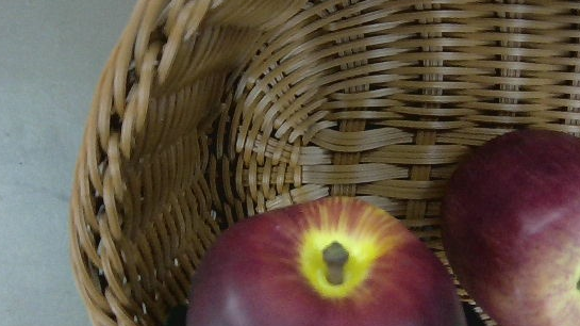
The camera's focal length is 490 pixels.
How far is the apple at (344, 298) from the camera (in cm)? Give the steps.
Real size ≈ 7.2 cm
Opposite edges: (191, 298), (458, 298)
Apparent size = 458 - 191 = 267 px
Depth = focal length × real size / apparent size = 490 × 7.2 / 267 = 13.2 cm
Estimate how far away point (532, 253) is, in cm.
15.9
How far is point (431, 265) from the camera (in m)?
0.134
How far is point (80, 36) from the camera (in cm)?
19.4
